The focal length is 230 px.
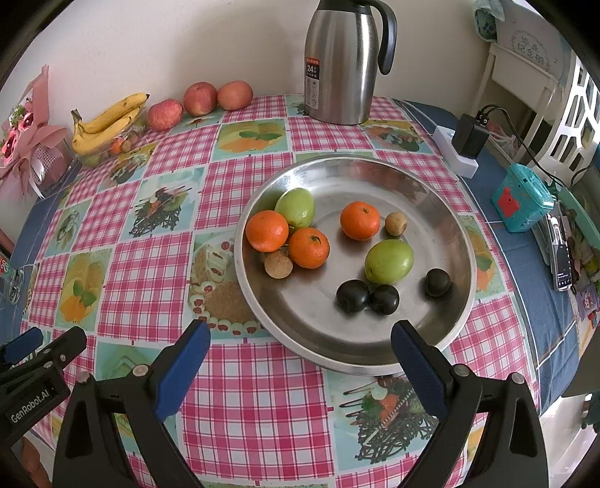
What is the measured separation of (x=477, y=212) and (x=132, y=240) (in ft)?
1.54

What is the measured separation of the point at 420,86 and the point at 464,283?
526 millimetres

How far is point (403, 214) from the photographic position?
0.799 feet

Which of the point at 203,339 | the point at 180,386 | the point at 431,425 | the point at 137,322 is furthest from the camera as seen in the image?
the point at 137,322

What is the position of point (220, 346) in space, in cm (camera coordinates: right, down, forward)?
(-6.8, 7.6, 17.9)

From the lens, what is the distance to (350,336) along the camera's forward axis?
182 millimetres

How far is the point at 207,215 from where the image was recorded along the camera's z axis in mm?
249

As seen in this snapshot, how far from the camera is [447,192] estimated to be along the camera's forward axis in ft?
0.88

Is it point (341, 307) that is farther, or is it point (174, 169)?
point (174, 169)

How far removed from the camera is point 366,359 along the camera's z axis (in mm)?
154

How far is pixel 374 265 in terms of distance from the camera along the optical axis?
0.19 metres

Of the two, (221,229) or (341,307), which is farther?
(221,229)

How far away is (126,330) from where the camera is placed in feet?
0.59

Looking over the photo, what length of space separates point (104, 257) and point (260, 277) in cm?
22.6

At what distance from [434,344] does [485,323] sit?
99 mm

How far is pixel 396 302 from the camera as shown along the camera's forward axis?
0.584 feet

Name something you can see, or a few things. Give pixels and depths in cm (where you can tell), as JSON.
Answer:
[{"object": "steel plate", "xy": [338, 362], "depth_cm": 14.3}, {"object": "steel thermos jug", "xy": [343, 64], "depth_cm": 25.3}, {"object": "teal box", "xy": [521, 199]}, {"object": "phone", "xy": [560, 259]}]

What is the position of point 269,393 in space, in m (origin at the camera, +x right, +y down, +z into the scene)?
(-0.023, 0.106, 0.158)
